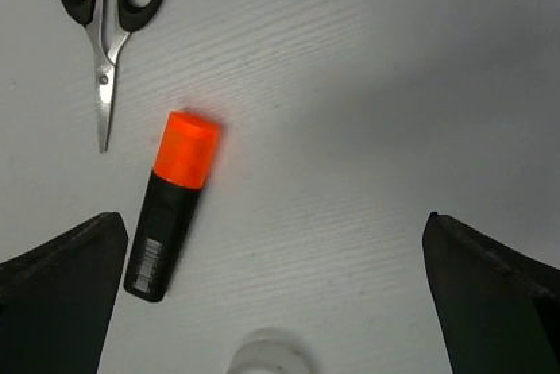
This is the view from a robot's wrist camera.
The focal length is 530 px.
Operator: 1.1 centimeters wide hole, the orange-black marker located at (189,139) pass or not
Robot: No
Operator: Estimate how far from the lens the orange-black marker located at (189,139) is.
Robot: 25.7 centimeters
